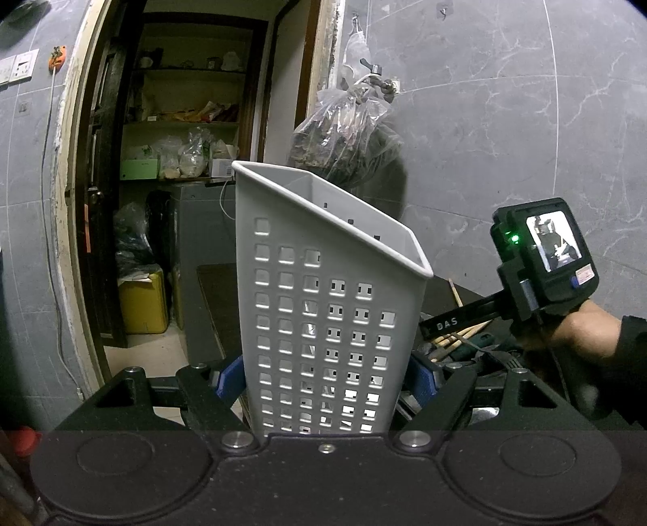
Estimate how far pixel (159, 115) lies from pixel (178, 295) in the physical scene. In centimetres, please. Roughly 122 cm
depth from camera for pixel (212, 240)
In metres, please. Roughly 1.09 m
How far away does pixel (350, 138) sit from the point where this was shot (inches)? Roughly 21 in
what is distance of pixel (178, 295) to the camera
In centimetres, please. Roughly 123 cm
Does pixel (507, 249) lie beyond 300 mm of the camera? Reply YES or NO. NO
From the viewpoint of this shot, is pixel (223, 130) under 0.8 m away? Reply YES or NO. NO
